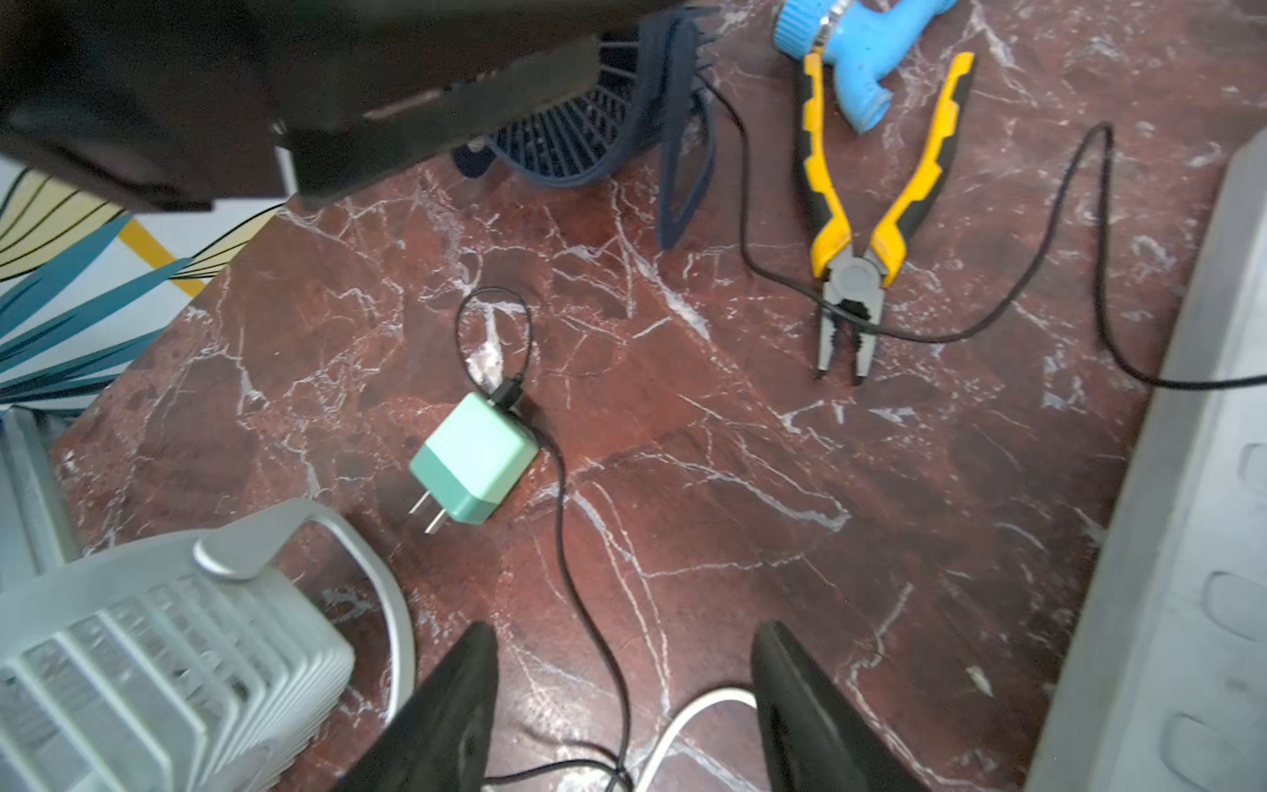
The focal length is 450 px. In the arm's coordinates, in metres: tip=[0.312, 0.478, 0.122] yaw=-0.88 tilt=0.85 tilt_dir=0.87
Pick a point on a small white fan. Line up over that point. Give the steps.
Small white fan: at (137, 651)
Where the gripper would land: (674, 611)
Offset right in the picture ≈ -0.140 m
Offset up in the picture ≈ -0.006 m
Picture right, in the arm's axes = (cos(yaw), sin(yaw)) = (cos(-0.88), sin(-0.88)) = (0.637, -0.771)
Picture up, in the arm's axes = (-sin(yaw), cos(yaw)) = (0.771, 0.637)
Move = offset right × picture right + offset up × picture up = -0.140 × (0.637, -0.771) + (-0.006) × (0.771, 0.637) = (-0.094, 0.104) m
Goal = tip + move = (0.312, 0.478) + (-0.094, 0.104) = (0.218, 0.582) m
Distance to move = √((-0.094)² + 0.104²) = 0.140 m
Lined up before the move (within 0.02 m)? 0.140 ≥ 0.02, so no
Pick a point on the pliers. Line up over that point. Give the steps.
Pliers: at (856, 280)
Where the gripper would land: (674, 611)
Offset right in the picture ≈ 0.088 m
Offset up in the picture ≈ 0.131 m
Picture right, in the arm's axes = (cos(yaw), sin(yaw)) = (cos(-0.88), sin(-0.88)) = (0.637, -0.771)
Picture up, in the arm's axes = (-sin(yaw), cos(yaw)) = (0.771, 0.637)
Move = offset right × picture right + offset up × picture up = 0.088 × (0.637, -0.771) + 0.131 × (0.771, 0.637) = (0.157, 0.016) m
Goal = tip + move = (0.312, 0.478) + (0.157, 0.016) = (0.469, 0.494) m
Distance to move = √(0.157² + 0.016²) = 0.158 m
Lined up before the move (within 0.02 m)? 0.158 ≥ 0.02, so no
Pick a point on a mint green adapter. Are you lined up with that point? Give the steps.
Mint green adapter: at (474, 459)
Where the gripper would land: (674, 611)
Offset right in the picture ≈ -0.088 m
Offset up in the picture ≈ 0.060 m
Picture right, in the arm's axes = (cos(yaw), sin(yaw)) = (cos(-0.88), sin(-0.88)) = (0.637, -0.771)
Picture up, in the arm's axes = (-sin(yaw), cos(yaw)) = (0.771, 0.637)
Move = offset right × picture right + offset up × picture up = -0.088 × (0.637, -0.771) + 0.060 × (0.771, 0.637) = (-0.010, 0.106) m
Goal = tip + move = (0.312, 0.478) + (-0.010, 0.106) = (0.302, 0.584) m
Distance to move = √((-0.010)² + 0.106²) = 0.106 m
Lined up (within 0.02 m)? 0.106 ≥ 0.02, so no
